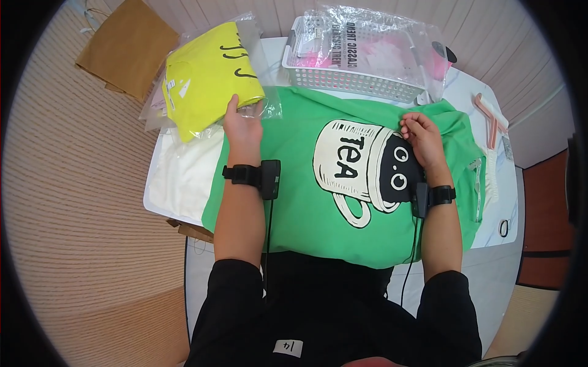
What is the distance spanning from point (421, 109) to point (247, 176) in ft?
1.35

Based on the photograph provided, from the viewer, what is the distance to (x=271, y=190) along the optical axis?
324mm

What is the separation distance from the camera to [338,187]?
0.36 meters

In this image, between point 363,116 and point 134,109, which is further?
point 134,109

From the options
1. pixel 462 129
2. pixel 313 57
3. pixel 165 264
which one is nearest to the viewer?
pixel 462 129

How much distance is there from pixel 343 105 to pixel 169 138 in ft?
1.46

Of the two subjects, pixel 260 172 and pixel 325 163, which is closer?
pixel 260 172

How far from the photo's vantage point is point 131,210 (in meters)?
0.65

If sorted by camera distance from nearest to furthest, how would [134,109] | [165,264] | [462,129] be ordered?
[462,129] < [134,109] < [165,264]

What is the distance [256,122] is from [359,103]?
226 mm

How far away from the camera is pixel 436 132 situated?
28.1 cm

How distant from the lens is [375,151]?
355 millimetres

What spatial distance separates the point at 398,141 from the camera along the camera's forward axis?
0.35 meters

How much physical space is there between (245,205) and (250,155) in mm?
90

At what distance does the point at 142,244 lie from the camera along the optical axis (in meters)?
0.71

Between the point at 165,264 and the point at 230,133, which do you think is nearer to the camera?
the point at 230,133

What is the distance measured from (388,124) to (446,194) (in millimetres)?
192

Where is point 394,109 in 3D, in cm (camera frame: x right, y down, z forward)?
(22.6, -16.0, 35.3)

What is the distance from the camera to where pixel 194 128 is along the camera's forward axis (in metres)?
0.39

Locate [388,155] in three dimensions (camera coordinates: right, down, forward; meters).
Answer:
(0.196, -0.054, 0.350)

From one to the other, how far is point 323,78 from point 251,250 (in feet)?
1.24

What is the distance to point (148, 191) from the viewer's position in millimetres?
388

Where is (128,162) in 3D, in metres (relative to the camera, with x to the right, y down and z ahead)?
(-0.746, -0.085, 0.616)
